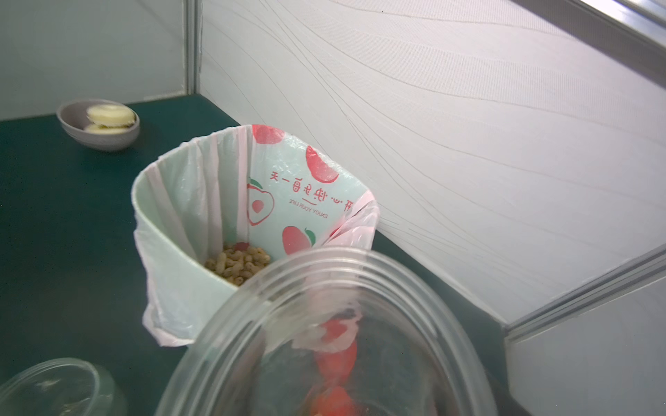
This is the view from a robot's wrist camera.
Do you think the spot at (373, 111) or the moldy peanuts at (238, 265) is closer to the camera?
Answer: the moldy peanuts at (238, 265)
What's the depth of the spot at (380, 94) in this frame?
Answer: 55.3 centimeters
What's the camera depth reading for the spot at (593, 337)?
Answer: 49.9 centimeters
